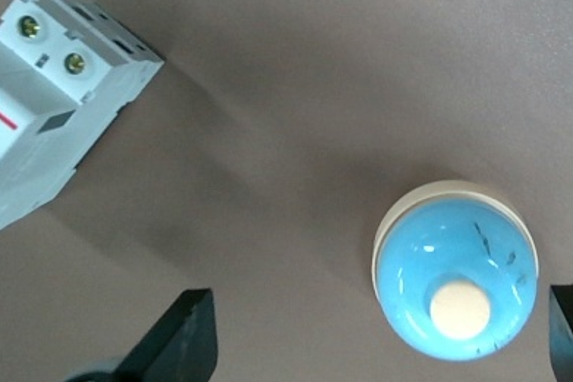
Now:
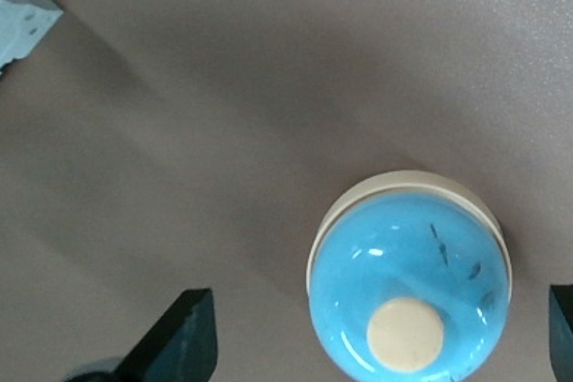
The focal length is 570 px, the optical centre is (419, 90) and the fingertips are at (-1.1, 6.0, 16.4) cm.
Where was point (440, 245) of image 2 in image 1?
[483, 239]
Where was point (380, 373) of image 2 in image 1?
[438, 343]
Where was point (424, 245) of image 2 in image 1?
[469, 239]
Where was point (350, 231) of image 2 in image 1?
[408, 232]
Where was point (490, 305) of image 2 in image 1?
[523, 285]
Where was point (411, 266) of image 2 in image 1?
[460, 256]
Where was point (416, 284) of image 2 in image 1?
[466, 270]
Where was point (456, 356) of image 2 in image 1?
[499, 326]
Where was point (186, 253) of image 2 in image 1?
[267, 253]
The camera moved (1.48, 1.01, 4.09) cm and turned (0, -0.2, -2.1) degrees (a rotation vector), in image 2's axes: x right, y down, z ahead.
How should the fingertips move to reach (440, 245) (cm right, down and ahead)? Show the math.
In image 1: (483, 239)
Lens distortion: small
Without the rotation = (483, 239) rotated by (0, 0.2, 2.1) degrees = (480, 241)
Parallax in x = 480 - 440 = 40 px
Pixels from centre = 480 - 419 = 61 px
Depth = (focal length × move right - pixels from centre × move ahead) / parallax = (570 × 1.48 - 61 × 4.09) / 40 = (843.6 - 249.49) / 40 = 594.11 / 40 = 14.9 cm
Right of the camera = (x - centre x) × depth / focal length = (440 - 419) × 14.9 / 570 = 0.5 cm
Down from the camera = (y - centre y) × depth / focal length = (245 - 90) × 14.9 / 570 = 4.1 cm
From the fingertips = (right, down, depth) - fingertips = (0.5, 4.1, 14.9) - (-1.1, 6.0, 16.4) = (1.6, -1.9, -1.5) cm
Is that point where the fingertips would close? no
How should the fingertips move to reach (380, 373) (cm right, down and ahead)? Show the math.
In image 1: (438, 343)
Lens distortion: small
Without the rotation = (438, 343) rotated by (0, 0.2, 2.1) degrees = (431, 344)
Parallax in x = 431 - 380 = 51 px
Pixels from centre = 431 - 419 = 12 px
Depth = (focal length × move right - pixels from centre × move ahead) / parallax = (570 × 1.48 - 12 × 4.09) / 51 = (843.6 - 49.08) / 51 = 794.52 / 51 = 15.6 cm
Right of the camera ≈ -1.1 cm
Down from the camera ≈ 7.9 cm
From the fingertips = (right, down, depth) - fingertips = (-1.1, 7.9, 15.6) - (-1.1, 6.0, 16.4) = (0.0, 1.9, -0.8) cm
Is that point where the fingertips would close? maybe
